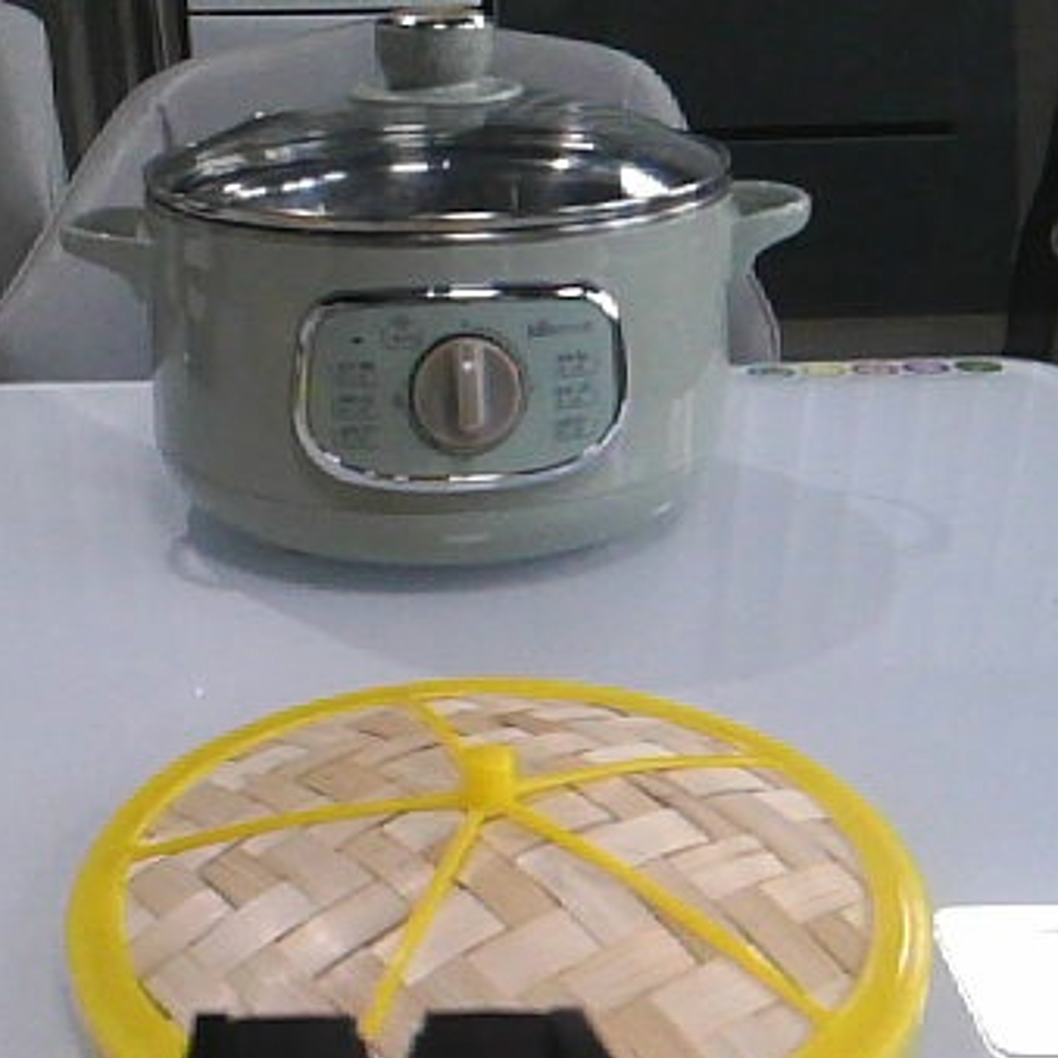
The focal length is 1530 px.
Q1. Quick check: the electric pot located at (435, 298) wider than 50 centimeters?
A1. no

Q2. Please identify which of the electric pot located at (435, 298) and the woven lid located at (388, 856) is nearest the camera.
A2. the woven lid

